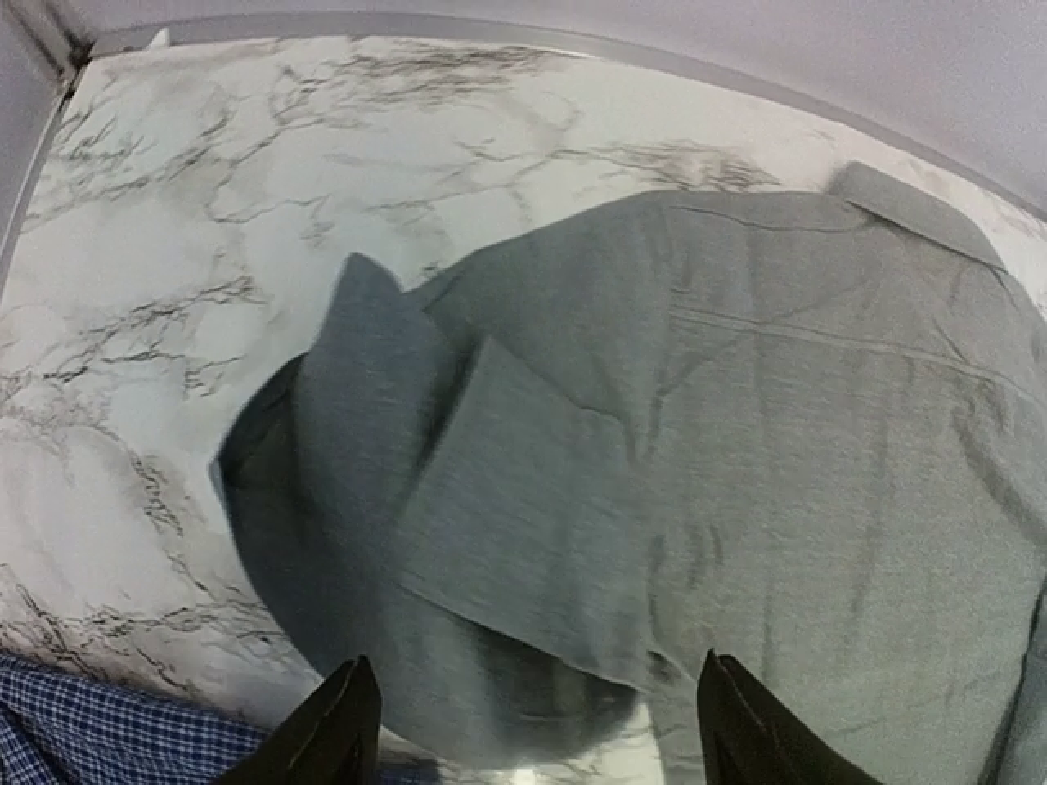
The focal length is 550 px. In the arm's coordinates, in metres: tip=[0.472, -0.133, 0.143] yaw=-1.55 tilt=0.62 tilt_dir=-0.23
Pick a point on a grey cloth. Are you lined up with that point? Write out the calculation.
Grey cloth: at (692, 424)
Going straight down, the gripper lands at: (486, 585)
Error right in the picture ≈ 0.095 m
Error up in the picture ≈ 0.068 m
Picture right, in the arm's axes = (cos(yaw), sin(yaw)) = (cos(-1.55), sin(-1.55)) = (0.021, -1.000)
Picture up, in the arm's axes = (-sin(yaw), cos(yaw)) = (1.000, 0.021)
Move = error right × picture right + error up × picture up = 0.095 × (0.021, -1.000) + 0.068 × (1.000, 0.021) = (0.070, -0.094) m
New position = tip + move = (0.472, -0.133) + (0.070, -0.094) = (0.542, -0.227) m
Length of the move = √(0.070² + (-0.094)²) = 0.117 m
Lined up (within 0.02 m)? 0.117 ≥ 0.02, so no
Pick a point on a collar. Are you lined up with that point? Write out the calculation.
Collar: at (874, 192)
Going straight down, the gripper lands at: (486, 585)
Error right in the picture ≈ 0.248 m
Error up in the picture ≈ 0.218 m
Picture right, in the arm's axes = (cos(yaw), sin(yaw)) = (cos(-1.55), sin(-1.55)) = (0.021, -1.000)
Picture up, in the arm's axes = (-sin(yaw), cos(yaw)) = (1.000, 0.021)
Move = error right × picture right + error up × picture up = 0.248 × (0.021, -1.000) + 0.218 × (1.000, 0.021) = (0.223, -0.243) m
New position = tip + move = (0.472, -0.133) + (0.223, -0.243) = (0.695, -0.376) m
Length of the move = √(0.223² + (-0.243)²) = 0.330 m
Lined up (within 0.02 m)? 0.330 ≥ 0.02, so no
